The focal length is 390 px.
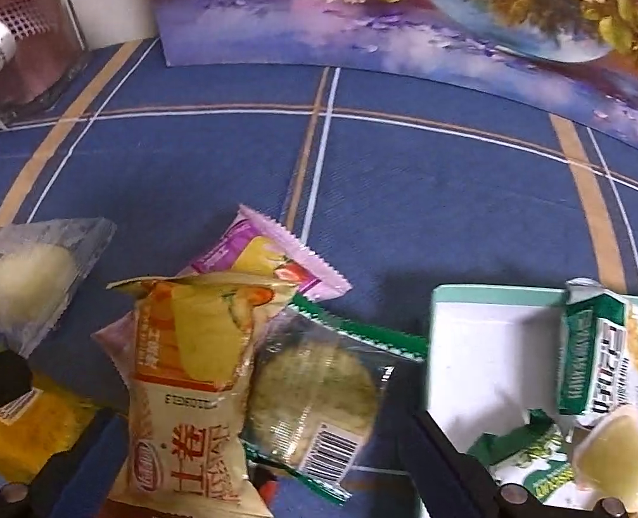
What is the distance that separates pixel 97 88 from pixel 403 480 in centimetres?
40.6

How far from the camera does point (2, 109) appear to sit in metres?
0.267

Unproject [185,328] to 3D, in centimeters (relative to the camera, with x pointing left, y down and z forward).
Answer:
(4.0, 2.1, 11.1)

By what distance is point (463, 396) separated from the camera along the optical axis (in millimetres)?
165

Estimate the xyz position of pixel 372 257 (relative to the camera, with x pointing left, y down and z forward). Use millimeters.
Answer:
(-29, -1, 208)

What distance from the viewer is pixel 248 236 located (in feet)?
0.572

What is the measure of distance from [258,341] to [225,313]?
0.037 metres

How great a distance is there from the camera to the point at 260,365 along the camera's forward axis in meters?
0.146

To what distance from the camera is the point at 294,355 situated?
0.480 feet

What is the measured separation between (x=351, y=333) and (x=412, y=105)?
0.674 ft

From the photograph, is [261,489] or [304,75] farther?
[304,75]

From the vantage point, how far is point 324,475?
0.135 metres

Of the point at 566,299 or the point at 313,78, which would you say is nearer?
the point at 566,299

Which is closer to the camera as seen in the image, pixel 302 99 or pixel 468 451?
pixel 468 451

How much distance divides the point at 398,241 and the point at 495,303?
0.213 feet

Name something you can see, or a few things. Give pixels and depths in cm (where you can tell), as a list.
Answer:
- white tray [462, 294]: 16.5 cm
- clear cookie pack [317, 402]
- orange chip bag [189, 396]: 10.5 cm

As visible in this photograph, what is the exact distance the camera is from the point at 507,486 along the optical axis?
6.8 cm

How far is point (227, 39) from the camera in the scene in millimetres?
299
